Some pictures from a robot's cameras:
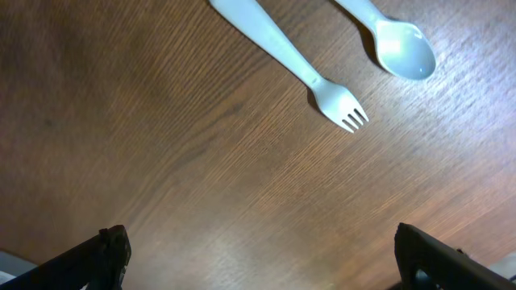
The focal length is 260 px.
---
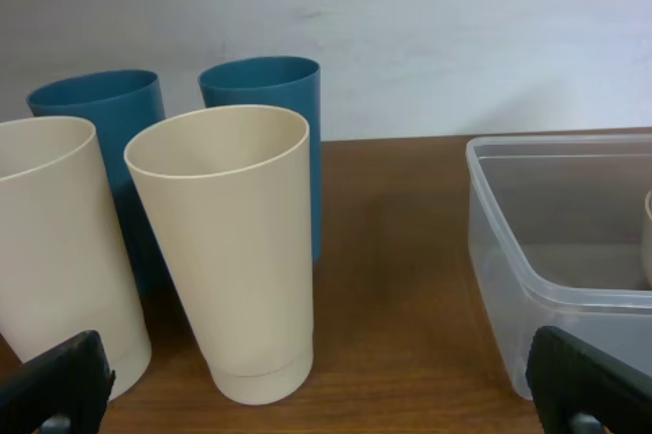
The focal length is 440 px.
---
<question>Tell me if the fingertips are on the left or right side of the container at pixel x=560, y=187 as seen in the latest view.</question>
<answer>left</answer>
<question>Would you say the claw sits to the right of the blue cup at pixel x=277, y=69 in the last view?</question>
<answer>yes</answer>
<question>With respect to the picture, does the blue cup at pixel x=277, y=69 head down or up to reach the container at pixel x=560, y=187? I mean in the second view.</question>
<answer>down</answer>
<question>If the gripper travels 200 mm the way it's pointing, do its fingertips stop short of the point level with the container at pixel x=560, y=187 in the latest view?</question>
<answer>yes</answer>
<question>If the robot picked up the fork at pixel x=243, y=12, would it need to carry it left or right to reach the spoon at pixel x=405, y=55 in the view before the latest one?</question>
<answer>right</answer>
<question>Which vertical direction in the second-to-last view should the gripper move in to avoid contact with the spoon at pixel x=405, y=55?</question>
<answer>down</answer>
